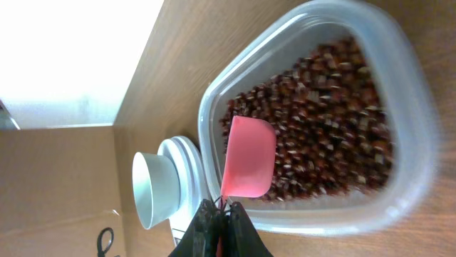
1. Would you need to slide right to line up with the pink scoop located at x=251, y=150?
Yes
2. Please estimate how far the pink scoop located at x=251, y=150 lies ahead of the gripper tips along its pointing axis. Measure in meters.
0.020 meters
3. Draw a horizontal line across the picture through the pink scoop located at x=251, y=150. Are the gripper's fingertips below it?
Yes
